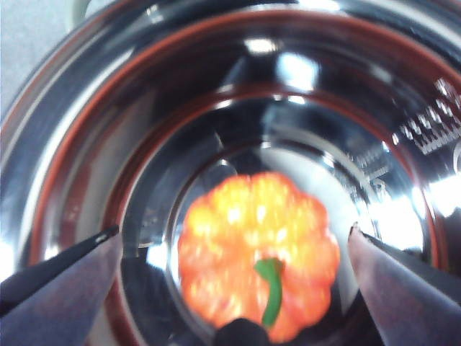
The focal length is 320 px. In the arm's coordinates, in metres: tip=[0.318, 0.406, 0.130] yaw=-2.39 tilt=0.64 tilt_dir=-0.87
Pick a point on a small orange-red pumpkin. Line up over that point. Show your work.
Small orange-red pumpkin: pixel (258, 254)
Spot straight below the gripper: (235, 235)
Gap right in the picture ~ 0.009 m
Gap up in the picture ~ -0.007 m
Picture right, in the arm's axes = (cos(yaw), sin(yaw)) = (cos(-2.39), sin(-2.39)) = (-0.731, -0.683)
Picture up, in the arm's axes = (-sin(yaw), cos(yaw)) = (0.683, -0.731)
Move = gap right * picture right + gap up * picture up = 0.009 * (-0.731, -0.683) + (-0.007) * (0.683, -0.731) = (-0.011, -0.001) m
New position = tip + move = (0.318, 0.406) + (-0.011, -0.001) = (0.307, 0.405) m
Distance to move = sqrt((-0.011)**2 + (-0.001)**2) = 0.011 m
Already lined up (within 0.02 m)? 0.011 < 0.02, so yes
